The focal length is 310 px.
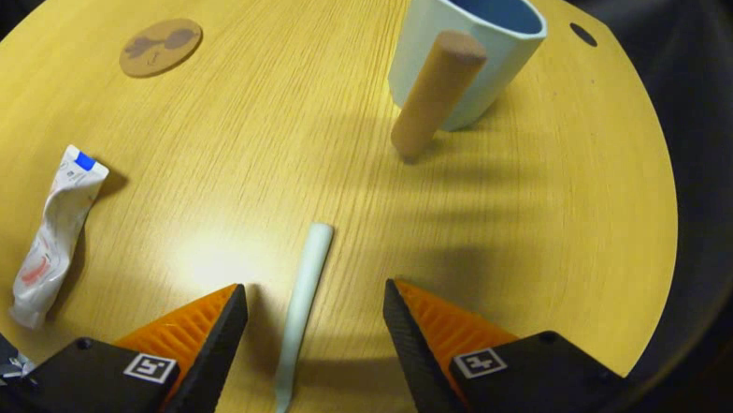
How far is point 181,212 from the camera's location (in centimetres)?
15.7

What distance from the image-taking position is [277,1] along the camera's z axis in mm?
218

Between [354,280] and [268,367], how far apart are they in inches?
3.07

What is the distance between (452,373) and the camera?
0.078 meters

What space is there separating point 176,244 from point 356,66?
0.192 metres

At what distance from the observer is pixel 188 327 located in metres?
0.096

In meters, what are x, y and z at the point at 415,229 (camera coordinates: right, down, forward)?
(0.030, 0.016, 0.180)

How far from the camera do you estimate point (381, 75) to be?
0.682 ft

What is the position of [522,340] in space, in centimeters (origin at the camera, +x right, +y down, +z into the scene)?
(5.6, 5.4, 8.4)

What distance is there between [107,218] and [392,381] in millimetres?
215

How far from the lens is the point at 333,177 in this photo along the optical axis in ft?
0.589

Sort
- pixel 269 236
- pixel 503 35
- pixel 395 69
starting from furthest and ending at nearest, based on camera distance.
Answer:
pixel 395 69, pixel 269 236, pixel 503 35

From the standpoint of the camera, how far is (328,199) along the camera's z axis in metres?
0.176

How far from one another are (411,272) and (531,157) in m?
0.139

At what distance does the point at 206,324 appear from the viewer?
0.331 ft

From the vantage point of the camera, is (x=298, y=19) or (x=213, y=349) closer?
(x=213, y=349)

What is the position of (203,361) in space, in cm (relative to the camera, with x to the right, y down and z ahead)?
(-4.9, 6.1, 7.6)

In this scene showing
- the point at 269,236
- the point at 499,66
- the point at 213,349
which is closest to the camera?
the point at 213,349

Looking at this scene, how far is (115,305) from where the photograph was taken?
13.1cm

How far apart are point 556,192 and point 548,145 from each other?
46 millimetres

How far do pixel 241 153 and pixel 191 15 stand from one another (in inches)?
7.64

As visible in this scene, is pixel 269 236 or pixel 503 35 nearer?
pixel 503 35
